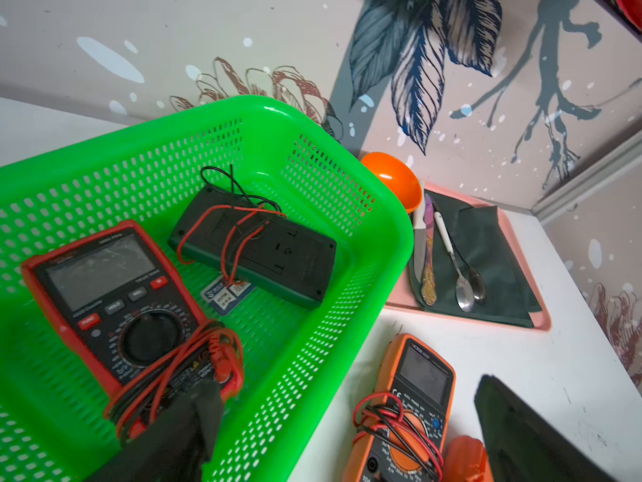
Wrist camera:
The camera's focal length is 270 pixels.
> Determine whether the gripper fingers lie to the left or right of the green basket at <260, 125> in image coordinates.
right
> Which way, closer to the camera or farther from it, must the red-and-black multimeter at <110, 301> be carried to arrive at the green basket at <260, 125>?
farther
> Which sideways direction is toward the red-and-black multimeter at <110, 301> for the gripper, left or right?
left
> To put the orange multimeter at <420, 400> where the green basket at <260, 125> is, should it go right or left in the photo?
left
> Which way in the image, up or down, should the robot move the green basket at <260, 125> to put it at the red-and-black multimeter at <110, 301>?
down
